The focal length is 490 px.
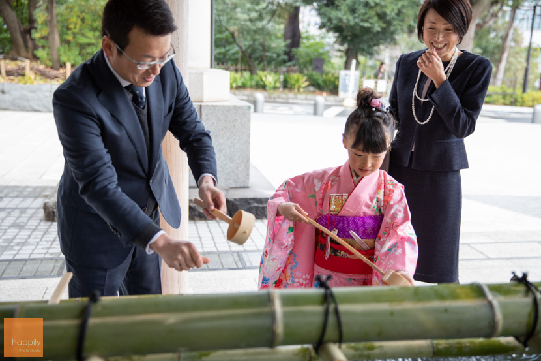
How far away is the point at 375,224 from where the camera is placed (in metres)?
2.30

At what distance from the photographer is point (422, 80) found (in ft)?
9.02

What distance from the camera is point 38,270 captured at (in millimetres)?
3857

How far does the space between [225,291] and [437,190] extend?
5.51 ft

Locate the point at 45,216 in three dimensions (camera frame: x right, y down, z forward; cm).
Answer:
(-235, 37, 509)

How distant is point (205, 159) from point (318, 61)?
75.1ft

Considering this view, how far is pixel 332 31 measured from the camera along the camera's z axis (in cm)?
2316

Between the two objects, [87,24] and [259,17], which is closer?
[87,24]

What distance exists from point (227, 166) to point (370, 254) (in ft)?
12.0

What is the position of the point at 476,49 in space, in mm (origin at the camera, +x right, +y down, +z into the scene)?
(12581, -7975, 29891)

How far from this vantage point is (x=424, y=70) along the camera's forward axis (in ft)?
8.28

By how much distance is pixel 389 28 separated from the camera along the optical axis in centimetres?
2205

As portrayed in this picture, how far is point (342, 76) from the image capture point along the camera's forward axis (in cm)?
2194

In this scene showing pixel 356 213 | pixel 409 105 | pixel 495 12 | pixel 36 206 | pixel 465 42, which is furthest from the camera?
pixel 495 12

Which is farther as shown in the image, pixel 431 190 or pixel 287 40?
pixel 287 40

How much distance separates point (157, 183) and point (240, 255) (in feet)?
7.84

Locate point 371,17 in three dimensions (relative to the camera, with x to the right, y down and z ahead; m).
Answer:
(4.42, -7.14, 21.42)

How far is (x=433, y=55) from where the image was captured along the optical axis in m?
2.47

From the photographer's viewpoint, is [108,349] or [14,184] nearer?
[108,349]

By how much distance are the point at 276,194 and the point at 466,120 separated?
1082 millimetres

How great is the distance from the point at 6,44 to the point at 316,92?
13.3 metres

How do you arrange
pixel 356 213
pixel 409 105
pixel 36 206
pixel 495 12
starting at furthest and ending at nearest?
pixel 495 12 > pixel 36 206 > pixel 409 105 > pixel 356 213

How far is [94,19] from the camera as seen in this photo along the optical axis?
59.1ft
